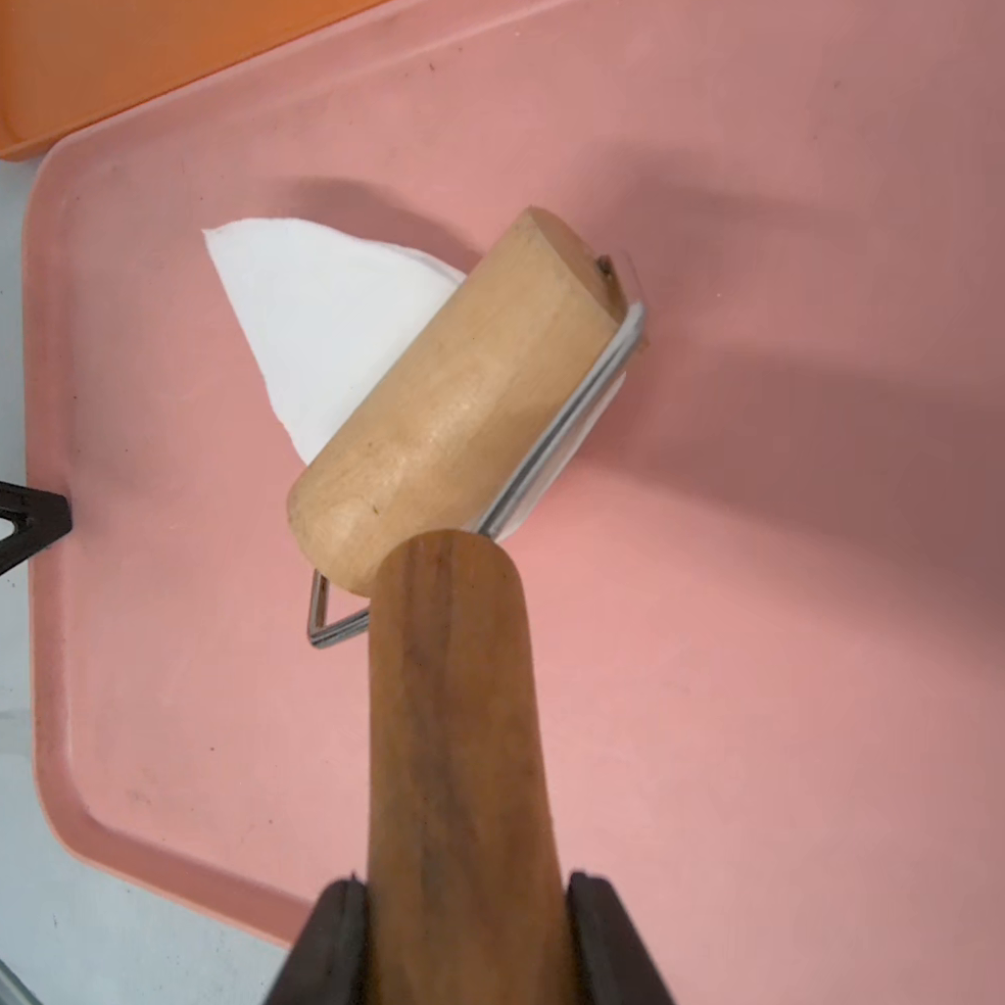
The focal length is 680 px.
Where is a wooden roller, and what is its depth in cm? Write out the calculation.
Pixel: (417, 464)
Endpoints: (398, 360), (519, 462)
Size in pixels = √((519 - 398)² + (462 - 360)²) = 158 px
Physical size ≈ 3.6 cm
Depth = focal length · physical size / size in pixels = 680 · 3.6 / 158 = 15.5 cm
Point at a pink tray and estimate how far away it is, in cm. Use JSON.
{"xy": [968, 554], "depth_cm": 14.8}
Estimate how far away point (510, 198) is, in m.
0.193
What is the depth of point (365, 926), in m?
0.082
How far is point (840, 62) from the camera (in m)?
0.156
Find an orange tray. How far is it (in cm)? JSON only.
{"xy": [103, 4], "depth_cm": 27.2}
